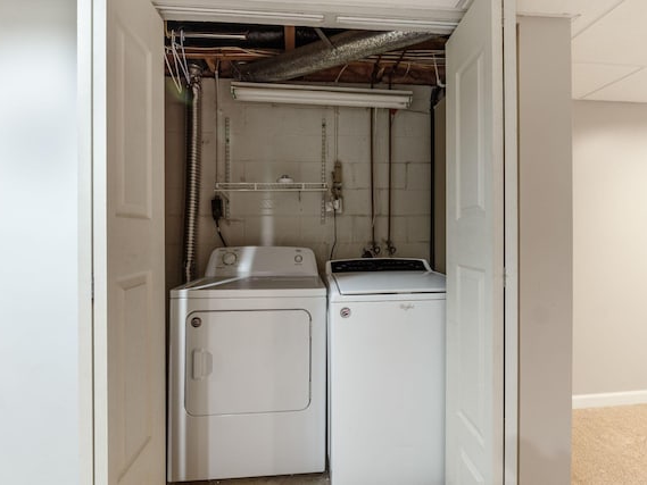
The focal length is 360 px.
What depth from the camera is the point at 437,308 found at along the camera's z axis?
1640mm

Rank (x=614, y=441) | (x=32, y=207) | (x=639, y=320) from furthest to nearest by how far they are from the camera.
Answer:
(x=639, y=320) > (x=614, y=441) > (x=32, y=207)

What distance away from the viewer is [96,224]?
1.00 m

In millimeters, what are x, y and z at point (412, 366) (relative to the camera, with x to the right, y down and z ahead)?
(403, 561, 1634)

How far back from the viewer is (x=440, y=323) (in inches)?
64.5

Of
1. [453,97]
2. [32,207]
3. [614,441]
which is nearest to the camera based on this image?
[32,207]

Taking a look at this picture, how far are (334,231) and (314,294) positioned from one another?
0.85 meters

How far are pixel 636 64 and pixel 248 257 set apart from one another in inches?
94.3

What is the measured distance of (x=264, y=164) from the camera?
2446 millimetres

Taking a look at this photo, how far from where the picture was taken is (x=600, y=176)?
240cm

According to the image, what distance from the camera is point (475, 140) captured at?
4.14 feet

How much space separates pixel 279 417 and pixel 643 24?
2376 mm

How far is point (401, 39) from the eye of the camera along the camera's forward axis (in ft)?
5.67

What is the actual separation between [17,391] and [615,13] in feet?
8.80

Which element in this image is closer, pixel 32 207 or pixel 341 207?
pixel 32 207

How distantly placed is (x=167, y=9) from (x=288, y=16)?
1.47 feet

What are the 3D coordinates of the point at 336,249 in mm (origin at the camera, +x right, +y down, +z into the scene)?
(88, 46, 2497)

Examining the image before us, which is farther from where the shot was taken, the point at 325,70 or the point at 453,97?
the point at 325,70

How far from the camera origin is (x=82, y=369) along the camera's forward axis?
1.01 meters

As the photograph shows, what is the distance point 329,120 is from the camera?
248 cm

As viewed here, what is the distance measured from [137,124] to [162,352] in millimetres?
856

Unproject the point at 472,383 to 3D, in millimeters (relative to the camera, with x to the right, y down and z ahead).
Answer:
(536, 506, 1291)

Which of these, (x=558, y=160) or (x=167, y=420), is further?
(x=167, y=420)
